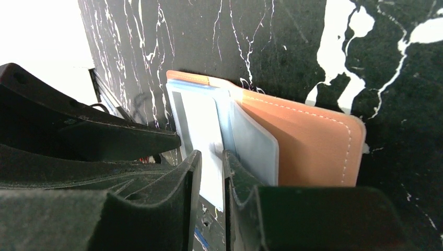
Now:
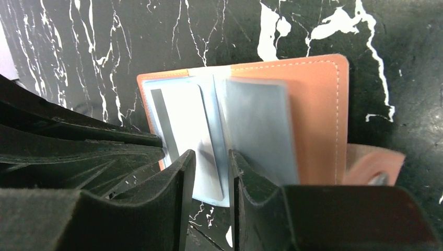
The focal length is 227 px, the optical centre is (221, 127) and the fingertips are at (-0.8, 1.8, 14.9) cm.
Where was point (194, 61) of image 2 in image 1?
[236, 64]
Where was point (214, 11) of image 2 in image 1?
[261, 2]
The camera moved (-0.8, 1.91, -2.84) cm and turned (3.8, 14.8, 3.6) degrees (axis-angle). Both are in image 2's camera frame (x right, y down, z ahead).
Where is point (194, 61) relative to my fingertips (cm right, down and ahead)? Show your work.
In image 1: (236, 64)
Lens distortion: small
With the camera's turn undone = (236, 64) rotated by (-3.8, -14.8, -3.6) degrees = (173, 80)
Shift in x = 173 - 194 = -21 px
Pixels from centre = 173 - 221 = -48 px
Depth = (focal length · move right - pixels from centre · move ahead) / shift = (227 · (-0.8) - (-48) · (-2.84)) / (-21) = (-181.6 - 136.32) / (-21) = -317.92 / (-21) = 15.1 cm
Right of the camera = (x - centre x) · depth / focal length = (194 - 221) · 15.1 / 227 = -1.8 cm
Down from the camera = (y - centre y) · depth / focal length = (61 - 127) · 15.1 / 227 = -4.4 cm
Offset = (right, down, depth) - fingertips = (-1.8, -4.4, 15.1) - (-0.8, 1.8, 14.9) = (-1.0, -6.2, 0.2) cm
Between the fingers? no
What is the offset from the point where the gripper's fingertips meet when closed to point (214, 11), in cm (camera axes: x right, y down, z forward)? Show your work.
In image 1: (261, 2)
Lens distortion: small
With the camera's turn undone = (261, 2) rotated by (-3.8, -14.8, -3.6) degrees = (194, 21)
Shift in x = 194 - 214 = -20 px
Pixels from centre = 194 - 221 = -27 px
Depth = (focal length · move right - pixels from centre · move ahead) / shift = (227 · (-0.8) - (-27) · (-2.84)) / (-20) = (-181.6 - 76.68) / (-20) = -258.28 / (-20) = 12.9 cm
Right of the camera = (x - centre x) · depth / focal length = (214 - 221) · 12.9 / 227 = -0.4 cm
Down from the camera = (y - centre y) · depth / focal length = (11 - 127) · 12.9 / 227 = -6.6 cm
Offset = (right, down, depth) - fingertips = (-0.4, -6.6, 12.9) - (-0.8, 1.8, 14.9) = (0.4, -8.4, -2.0) cm
Between the fingers? no
